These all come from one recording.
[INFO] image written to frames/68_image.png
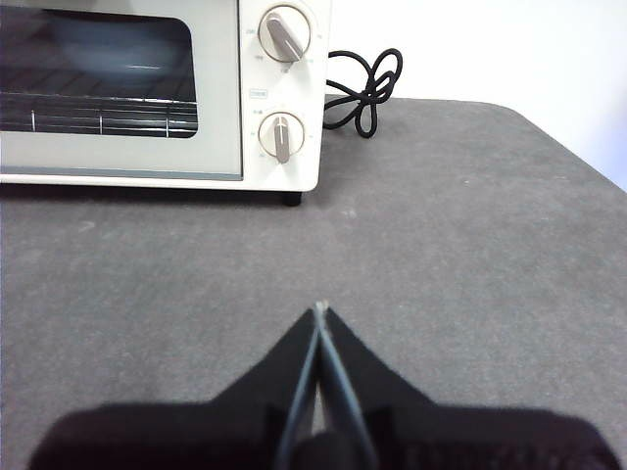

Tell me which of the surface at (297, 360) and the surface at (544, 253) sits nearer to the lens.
surface at (297, 360)
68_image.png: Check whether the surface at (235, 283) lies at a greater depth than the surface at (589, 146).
nope
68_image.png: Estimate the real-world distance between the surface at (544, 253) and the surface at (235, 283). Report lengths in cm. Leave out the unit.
27.0
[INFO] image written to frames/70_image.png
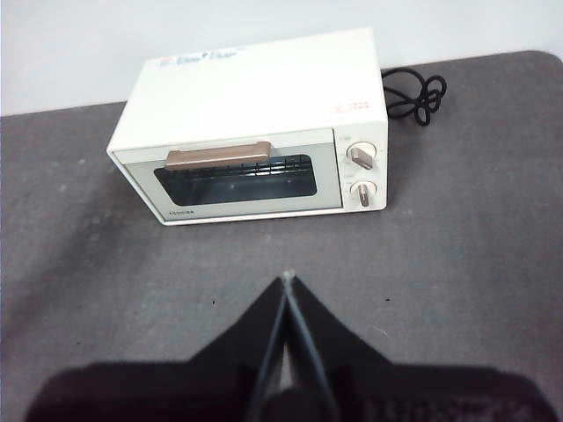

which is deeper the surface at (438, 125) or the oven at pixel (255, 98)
surface at (438, 125)
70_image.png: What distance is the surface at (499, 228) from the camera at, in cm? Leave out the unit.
57.8
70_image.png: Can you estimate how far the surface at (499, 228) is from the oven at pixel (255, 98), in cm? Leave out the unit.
39.4
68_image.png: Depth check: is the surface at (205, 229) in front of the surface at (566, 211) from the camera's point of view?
yep
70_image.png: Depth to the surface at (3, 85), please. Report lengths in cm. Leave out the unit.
91.7
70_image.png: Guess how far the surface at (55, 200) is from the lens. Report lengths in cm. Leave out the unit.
76.4
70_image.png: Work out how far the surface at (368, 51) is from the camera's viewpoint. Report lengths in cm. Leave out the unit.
53.8
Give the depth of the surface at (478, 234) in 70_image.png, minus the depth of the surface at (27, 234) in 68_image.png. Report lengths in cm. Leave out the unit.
23.8
